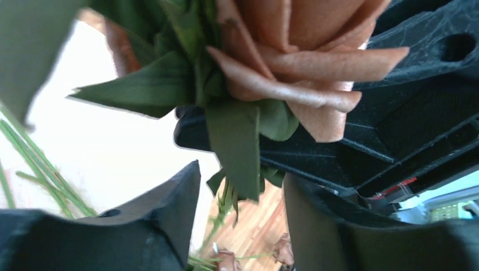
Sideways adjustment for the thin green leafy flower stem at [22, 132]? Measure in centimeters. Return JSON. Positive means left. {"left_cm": 32.3}
